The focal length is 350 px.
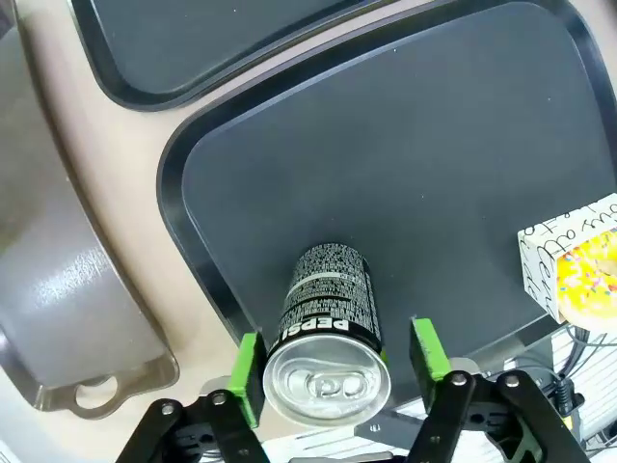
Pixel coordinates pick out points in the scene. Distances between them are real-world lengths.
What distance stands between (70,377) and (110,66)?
32.2cm

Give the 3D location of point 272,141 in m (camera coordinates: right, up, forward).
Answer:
(-0.028, 0.070, 0.218)

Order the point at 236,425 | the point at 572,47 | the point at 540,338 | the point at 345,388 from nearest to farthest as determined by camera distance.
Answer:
1. the point at 236,425
2. the point at 345,388
3. the point at 572,47
4. the point at 540,338

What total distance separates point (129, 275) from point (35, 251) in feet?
0.374

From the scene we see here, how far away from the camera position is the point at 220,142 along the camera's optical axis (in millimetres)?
219

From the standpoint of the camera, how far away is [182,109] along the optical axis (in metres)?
0.214

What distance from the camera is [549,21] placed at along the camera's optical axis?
17.4cm

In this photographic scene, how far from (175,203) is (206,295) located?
2.78 inches

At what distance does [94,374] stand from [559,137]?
47.3 cm

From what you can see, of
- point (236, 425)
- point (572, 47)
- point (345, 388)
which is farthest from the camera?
point (572, 47)

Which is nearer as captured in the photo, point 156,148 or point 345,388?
point 345,388

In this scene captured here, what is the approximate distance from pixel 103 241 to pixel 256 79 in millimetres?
171

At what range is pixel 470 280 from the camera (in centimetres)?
24.4

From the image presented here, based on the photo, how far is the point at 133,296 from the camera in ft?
0.833

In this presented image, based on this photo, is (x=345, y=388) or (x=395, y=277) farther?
(x=395, y=277)

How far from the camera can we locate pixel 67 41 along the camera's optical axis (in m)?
0.194

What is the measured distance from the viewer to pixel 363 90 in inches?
8.03

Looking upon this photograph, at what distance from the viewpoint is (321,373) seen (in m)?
0.116

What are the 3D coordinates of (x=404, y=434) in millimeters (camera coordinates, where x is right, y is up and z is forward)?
(143, -297, 495)

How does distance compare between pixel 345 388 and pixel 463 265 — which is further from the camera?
pixel 463 265

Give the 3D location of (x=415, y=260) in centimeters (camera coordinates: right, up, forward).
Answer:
(7.1, -0.8, 24.0)

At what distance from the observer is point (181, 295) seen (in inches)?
10.23
